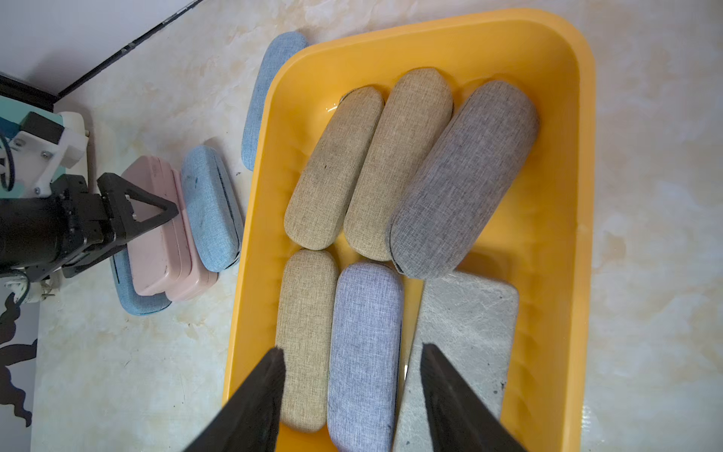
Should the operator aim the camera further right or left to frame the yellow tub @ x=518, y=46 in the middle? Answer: right
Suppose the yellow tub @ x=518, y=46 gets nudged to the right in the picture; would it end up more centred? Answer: no
